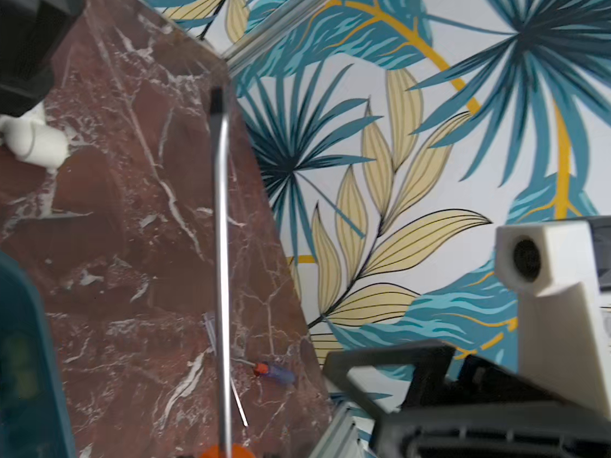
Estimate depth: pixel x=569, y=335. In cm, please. That's 19.0 cm.
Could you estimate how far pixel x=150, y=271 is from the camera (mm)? It's 382 mm away.
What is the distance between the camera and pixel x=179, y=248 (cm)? Its depth is about 44.2 cm.
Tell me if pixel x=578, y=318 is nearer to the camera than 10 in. Yes
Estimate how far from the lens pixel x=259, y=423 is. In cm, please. Roughly 47.4 cm from the viewpoint.
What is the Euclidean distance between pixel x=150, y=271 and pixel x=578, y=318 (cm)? Roughly 34.9 cm.
